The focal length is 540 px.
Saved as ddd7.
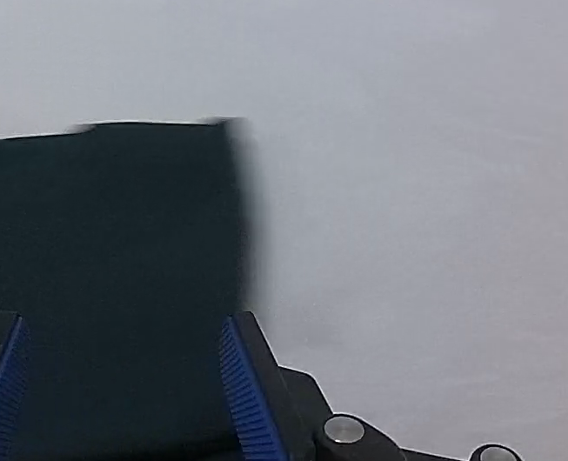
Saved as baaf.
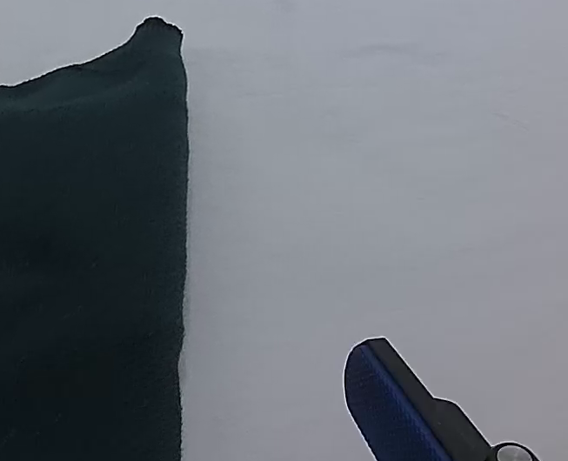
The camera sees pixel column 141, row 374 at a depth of 20.6 cm.
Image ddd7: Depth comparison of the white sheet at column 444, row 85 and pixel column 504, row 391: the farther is the white sheet at column 444, row 85.
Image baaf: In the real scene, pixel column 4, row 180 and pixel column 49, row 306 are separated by 7.9 cm, point to point.
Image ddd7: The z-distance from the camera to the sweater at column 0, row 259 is 22.1 cm.
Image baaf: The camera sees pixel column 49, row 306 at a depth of 21.2 cm.
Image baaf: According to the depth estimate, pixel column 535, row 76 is 41.0 cm from the camera.
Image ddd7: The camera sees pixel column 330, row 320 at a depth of 20.6 cm.
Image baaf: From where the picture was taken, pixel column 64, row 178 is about 25.3 cm away.
